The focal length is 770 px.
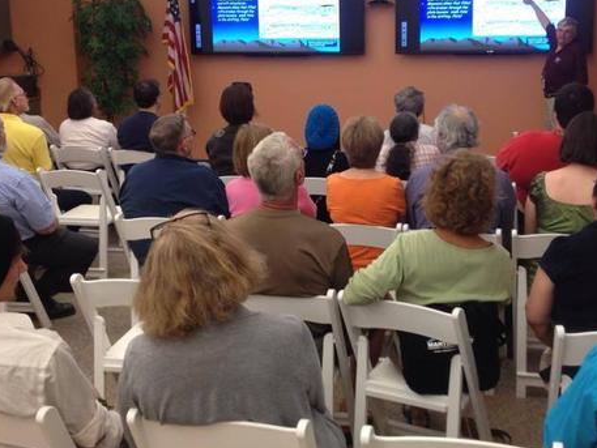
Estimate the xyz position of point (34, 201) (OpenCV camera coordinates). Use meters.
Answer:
(-1.35, -0.12, 4.06)

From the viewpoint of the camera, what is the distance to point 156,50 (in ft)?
29.6

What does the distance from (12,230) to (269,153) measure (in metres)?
1.00

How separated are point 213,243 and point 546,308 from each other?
4.23 ft

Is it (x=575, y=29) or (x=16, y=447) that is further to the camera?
(x=575, y=29)

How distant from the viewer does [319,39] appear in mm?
8169

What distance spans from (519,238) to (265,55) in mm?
5874

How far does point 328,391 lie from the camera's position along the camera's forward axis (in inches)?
101

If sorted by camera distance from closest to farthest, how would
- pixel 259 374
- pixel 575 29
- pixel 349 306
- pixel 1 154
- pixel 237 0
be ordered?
1. pixel 259 374
2. pixel 349 306
3. pixel 1 154
4. pixel 575 29
5. pixel 237 0

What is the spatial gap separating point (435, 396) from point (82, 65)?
7.64m

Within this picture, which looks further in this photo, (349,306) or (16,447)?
(349,306)

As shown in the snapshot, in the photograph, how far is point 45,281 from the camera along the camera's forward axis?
449 centimetres

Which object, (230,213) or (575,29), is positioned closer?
(230,213)

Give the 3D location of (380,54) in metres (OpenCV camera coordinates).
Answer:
(0.87, -1.81, 8.08)

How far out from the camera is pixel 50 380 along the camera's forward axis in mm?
1930

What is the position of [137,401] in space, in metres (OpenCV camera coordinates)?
(-0.37, 0.42, 1.87)

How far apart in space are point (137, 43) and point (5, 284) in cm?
718

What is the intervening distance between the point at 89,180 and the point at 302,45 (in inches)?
162

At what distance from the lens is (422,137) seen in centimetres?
452

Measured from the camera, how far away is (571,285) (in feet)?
8.15

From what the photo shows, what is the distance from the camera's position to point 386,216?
3.48 meters

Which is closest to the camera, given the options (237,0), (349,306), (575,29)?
(349,306)

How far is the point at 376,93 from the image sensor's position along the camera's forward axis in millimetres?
8217
